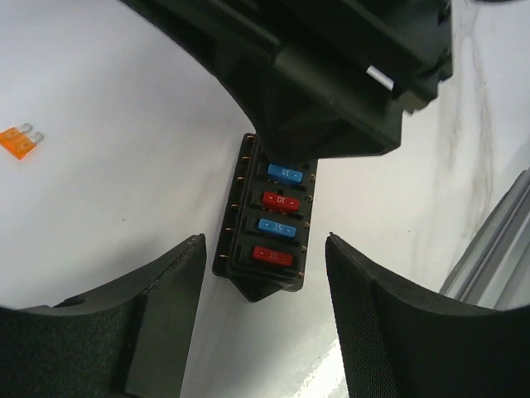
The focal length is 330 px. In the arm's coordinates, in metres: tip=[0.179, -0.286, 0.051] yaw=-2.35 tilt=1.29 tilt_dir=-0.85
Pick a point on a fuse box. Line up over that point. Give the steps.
Fuse box: at (236, 235)
Going straight down, the gripper lands at: (244, 248)
Error right in the image ~ -0.004 m
Error up in the image ~ 0.007 m
Image right, in the arm's axes = (cos(yaw), sin(yaw)) = (cos(-2.35), sin(-2.35)) = (-0.703, -0.711)
Image up, in the arm's axes = (-sin(yaw), cos(yaw)) = (0.711, -0.703)
Move = error right * image right + error up * image up = -0.004 * (-0.703, -0.711) + 0.007 * (0.711, -0.703) = (0.008, -0.002) m
Goal = tip + move = (0.179, -0.286) + (0.008, -0.002) = (0.187, -0.288) m
Distance to move = sqrt(0.008**2 + (-0.002)**2) = 0.008 m
Lined up already (within 0.02 m)? 0.008 < 0.02, so yes
